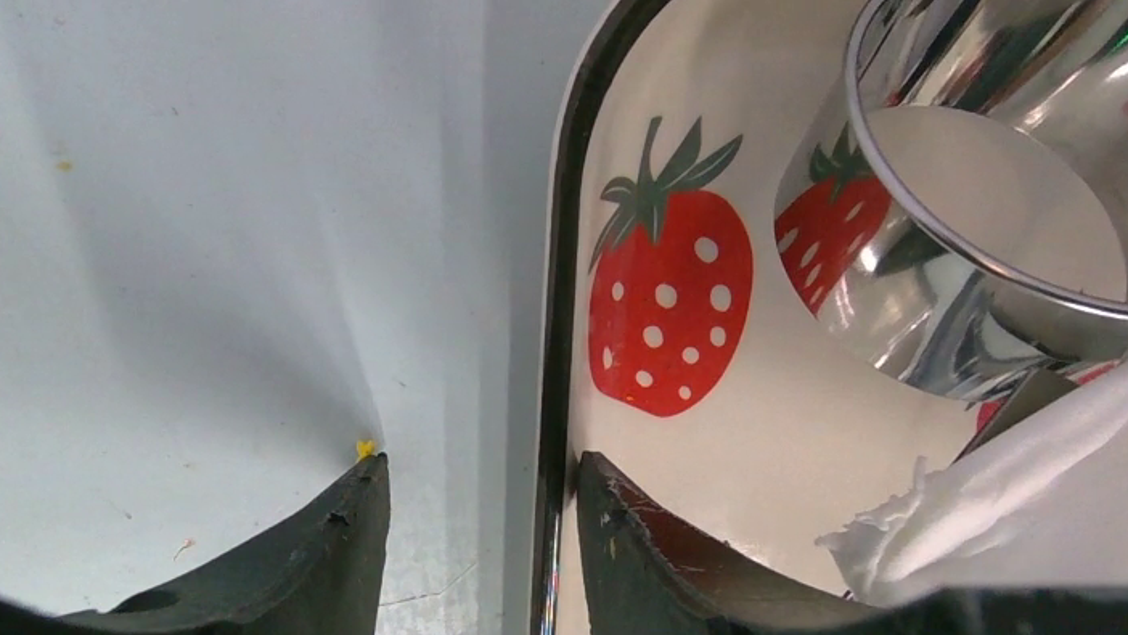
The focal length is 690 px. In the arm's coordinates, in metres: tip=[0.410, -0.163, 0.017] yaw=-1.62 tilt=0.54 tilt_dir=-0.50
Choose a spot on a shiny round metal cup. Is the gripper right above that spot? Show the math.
Shiny round metal cup: pixel (1045, 63)
Spot straight below the gripper: (469, 455)
Offset right in the picture ≈ 0.122 m
Offset up in the picture ≈ 0.081 m
Picture right, in the arm's axes = (cos(yaw), sin(yaw)) = (cos(-1.62), sin(-1.62)) = (-0.049, -0.999)
Picture up, in the arm's axes = (-sin(yaw), cos(yaw)) = (0.999, -0.049)
Move = offset right * picture right + offset up * picture up = 0.122 * (-0.049, -0.999) + 0.081 * (0.999, -0.049) = (0.075, -0.126) m
Goal = tip + move = (0.410, -0.163) + (0.075, -0.126) = (0.485, -0.289) m
Distance to move = sqrt(0.075^2 + (-0.126)^2) = 0.147 m
Lined up (within 0.02 m)? 0.147 >= 0.02, so no
